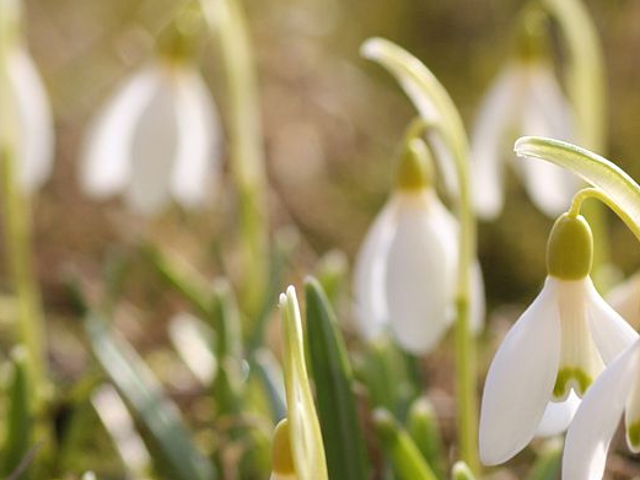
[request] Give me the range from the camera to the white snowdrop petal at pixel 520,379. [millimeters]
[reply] 236 mm.
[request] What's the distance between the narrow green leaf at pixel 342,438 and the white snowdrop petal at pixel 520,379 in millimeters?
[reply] 65 mm.
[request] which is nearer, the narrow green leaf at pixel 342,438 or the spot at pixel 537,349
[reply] The spot at pixel 537,349.
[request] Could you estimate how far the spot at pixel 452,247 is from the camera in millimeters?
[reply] 295 mm.
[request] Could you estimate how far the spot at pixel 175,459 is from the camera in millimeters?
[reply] 331 mm.
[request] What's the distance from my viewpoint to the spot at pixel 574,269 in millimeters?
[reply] 237 mm.
